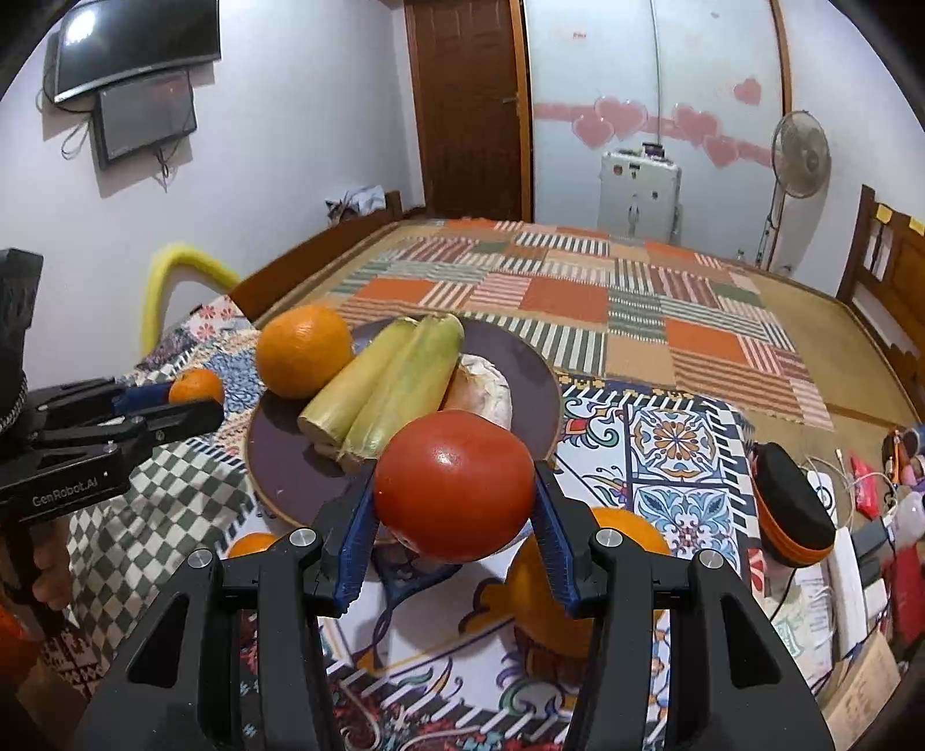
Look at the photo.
Q: Before the grasp: does the red tomato fit within a 0.09 meters grip aperture?
A: Yes
Q: How far into the scene is the red tomato, counting from the camera? Measure in metres. Reply in plain English.
A: Estimated at 0.092 meters.
